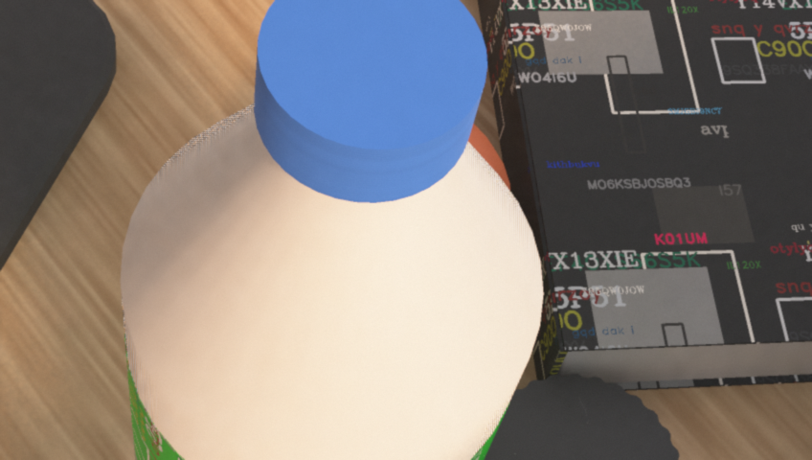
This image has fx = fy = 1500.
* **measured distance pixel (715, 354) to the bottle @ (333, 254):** 200 mm
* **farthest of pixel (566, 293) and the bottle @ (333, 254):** Pixel (566, 293)
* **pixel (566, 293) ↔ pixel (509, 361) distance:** 142 mm
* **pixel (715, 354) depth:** 386 mm
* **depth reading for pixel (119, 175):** 410 mm
